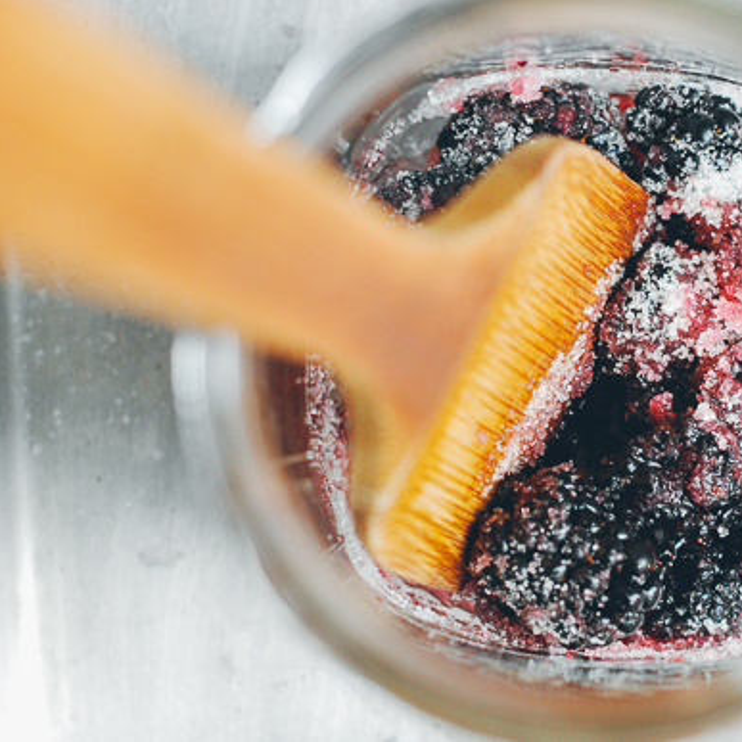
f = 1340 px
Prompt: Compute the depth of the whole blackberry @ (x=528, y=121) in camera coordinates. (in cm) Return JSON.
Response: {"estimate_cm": 16.9}

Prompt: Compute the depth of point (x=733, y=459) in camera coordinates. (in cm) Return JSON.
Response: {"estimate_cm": 16.3}

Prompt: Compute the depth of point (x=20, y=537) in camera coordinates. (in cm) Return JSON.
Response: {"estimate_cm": 19.7}

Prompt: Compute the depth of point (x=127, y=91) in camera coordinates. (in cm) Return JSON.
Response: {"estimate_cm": 12.1}

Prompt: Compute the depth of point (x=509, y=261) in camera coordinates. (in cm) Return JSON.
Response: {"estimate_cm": 15.0}

